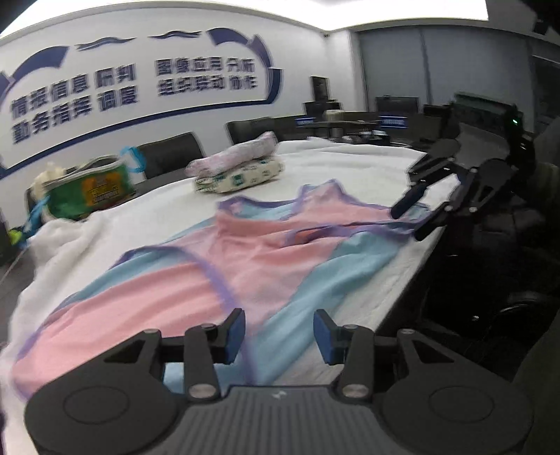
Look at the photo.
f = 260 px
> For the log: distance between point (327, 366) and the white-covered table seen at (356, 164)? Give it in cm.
60.9 cm
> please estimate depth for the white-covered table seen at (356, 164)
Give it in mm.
645 mm
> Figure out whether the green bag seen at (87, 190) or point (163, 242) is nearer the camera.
point (163, 242)
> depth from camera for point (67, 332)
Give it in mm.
183 mm
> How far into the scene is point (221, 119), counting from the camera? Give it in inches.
108.6 in
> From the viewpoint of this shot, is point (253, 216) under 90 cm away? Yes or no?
yes
